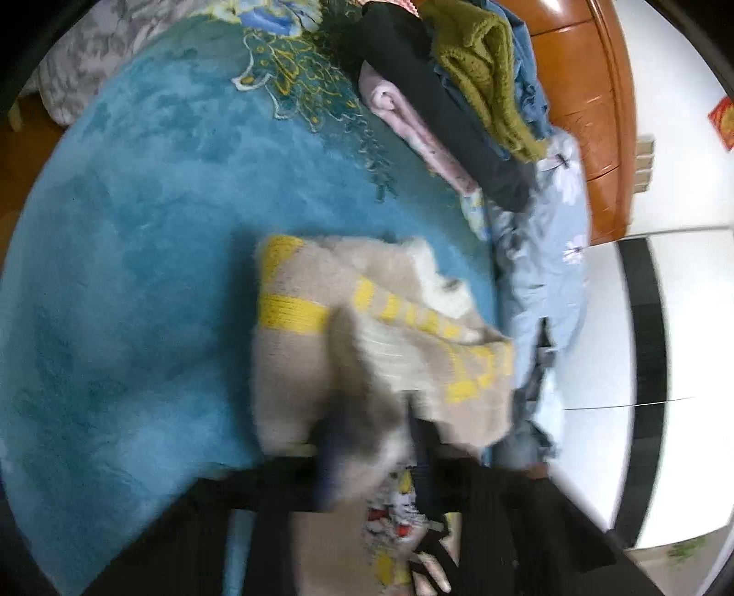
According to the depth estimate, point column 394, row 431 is 114 mm from the camera.
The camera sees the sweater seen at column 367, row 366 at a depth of 121 mm.
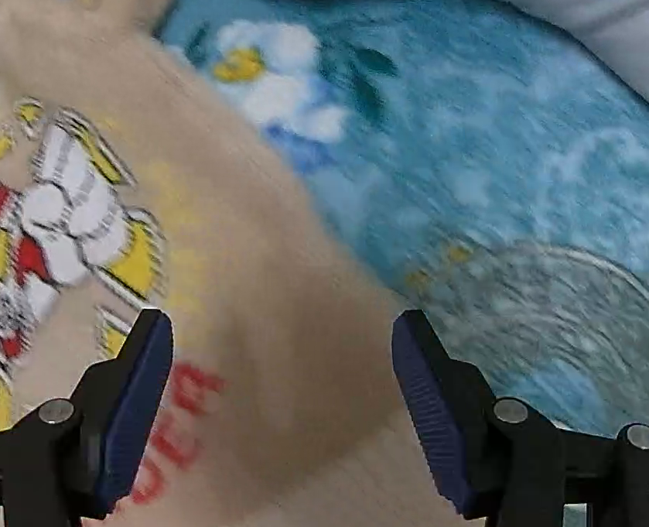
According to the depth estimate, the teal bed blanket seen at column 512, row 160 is 161 mm from the camera.
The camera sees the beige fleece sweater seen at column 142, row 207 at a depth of 199 mm.
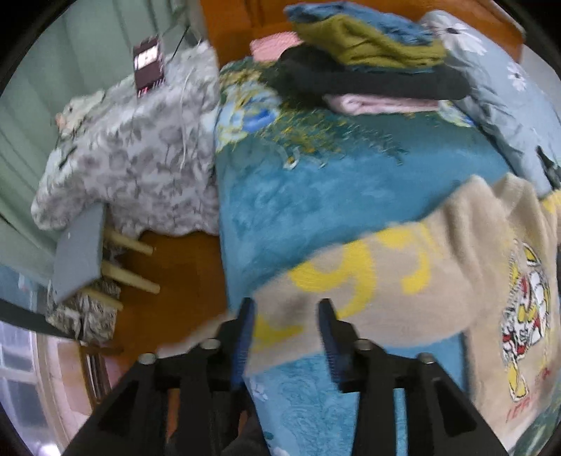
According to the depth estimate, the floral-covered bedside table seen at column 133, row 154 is 383 mm from the camera.
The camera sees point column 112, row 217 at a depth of 588 mm.
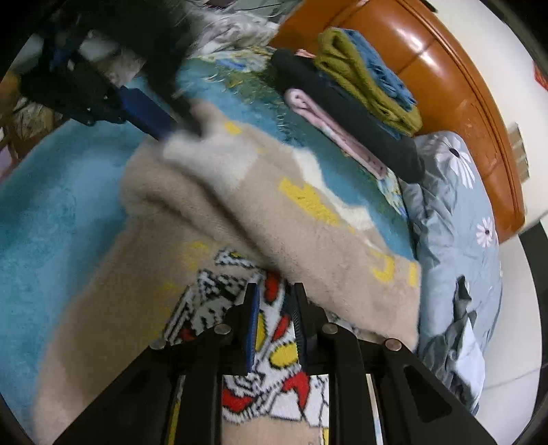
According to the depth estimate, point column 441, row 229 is 372 mm from the camera.
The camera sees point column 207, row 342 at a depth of 67 mm.
